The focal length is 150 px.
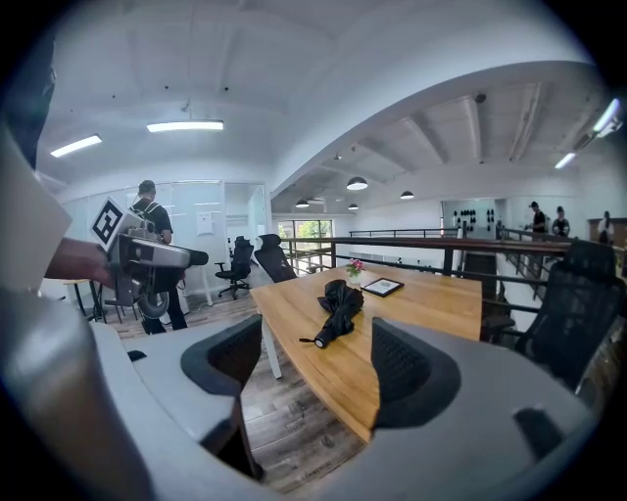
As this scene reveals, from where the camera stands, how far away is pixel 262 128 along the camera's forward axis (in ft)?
9.049

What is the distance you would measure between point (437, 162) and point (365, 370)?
645.5 centimetres

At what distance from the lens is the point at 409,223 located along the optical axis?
223.67 inches

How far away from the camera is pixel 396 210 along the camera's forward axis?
6.001 meters

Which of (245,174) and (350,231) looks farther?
(350,231)

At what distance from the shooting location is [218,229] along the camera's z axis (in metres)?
2.832

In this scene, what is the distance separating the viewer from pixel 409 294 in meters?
0.636

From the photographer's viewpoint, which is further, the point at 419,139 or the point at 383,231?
the point at 383,231

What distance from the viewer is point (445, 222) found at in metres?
4.701

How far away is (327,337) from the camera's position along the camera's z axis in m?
0.378

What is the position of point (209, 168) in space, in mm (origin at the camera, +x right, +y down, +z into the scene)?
(-2248, -1685, 2520)

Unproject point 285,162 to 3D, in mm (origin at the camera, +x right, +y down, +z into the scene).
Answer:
(-588, -1689, 2663)

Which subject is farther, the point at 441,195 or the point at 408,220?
the point at 408,220

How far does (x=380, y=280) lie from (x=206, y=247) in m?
3.245

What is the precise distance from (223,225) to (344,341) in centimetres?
334.2

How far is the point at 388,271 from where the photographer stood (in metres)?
1.006

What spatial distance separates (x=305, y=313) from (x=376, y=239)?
39.96 inches

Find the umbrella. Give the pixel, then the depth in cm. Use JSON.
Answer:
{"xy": [337, 306], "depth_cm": 49.9}
